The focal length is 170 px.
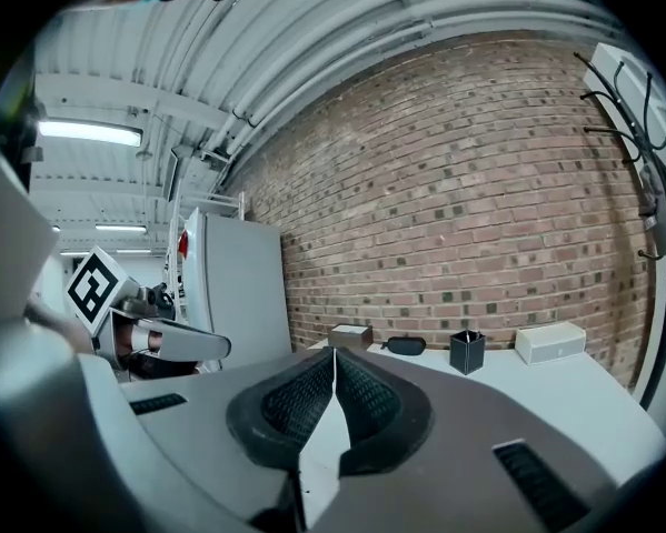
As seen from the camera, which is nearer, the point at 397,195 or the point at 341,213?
the point at 397,195

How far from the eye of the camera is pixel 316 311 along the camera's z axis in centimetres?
103.8

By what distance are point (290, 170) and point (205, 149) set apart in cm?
121.5

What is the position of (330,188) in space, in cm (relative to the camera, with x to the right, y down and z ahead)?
(-1.4, -47.0, 95.0)

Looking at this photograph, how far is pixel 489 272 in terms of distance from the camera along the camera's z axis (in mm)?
517

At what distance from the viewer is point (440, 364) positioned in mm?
505

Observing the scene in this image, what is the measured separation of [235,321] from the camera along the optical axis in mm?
802

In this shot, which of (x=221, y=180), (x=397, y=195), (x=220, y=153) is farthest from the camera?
(x=221, y=180)

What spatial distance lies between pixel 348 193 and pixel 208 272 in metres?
0.842

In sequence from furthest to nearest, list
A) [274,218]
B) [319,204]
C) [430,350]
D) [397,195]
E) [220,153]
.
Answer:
[220,153] → [274,218] → [319,204] → [397,195] → [430,350]

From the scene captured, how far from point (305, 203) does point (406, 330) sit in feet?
3.157

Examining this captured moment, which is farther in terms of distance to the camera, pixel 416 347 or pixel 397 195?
pixel 397 195

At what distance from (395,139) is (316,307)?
3.471 ft

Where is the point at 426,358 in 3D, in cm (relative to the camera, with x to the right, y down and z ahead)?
(37.4, 37.0, 57.5)

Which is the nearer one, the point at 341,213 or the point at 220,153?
the point at 341,213

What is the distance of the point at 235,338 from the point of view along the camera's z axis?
786 millimetres

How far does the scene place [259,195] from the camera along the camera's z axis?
4.660ft

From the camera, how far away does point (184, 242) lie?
2.539ft

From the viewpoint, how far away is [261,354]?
2.932 feet

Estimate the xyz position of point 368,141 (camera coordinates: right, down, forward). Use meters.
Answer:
(0.197, -0.697, 0.795)

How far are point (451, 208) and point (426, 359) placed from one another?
62.9 centimetres

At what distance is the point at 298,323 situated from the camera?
1.137 meters

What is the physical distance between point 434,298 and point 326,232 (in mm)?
666
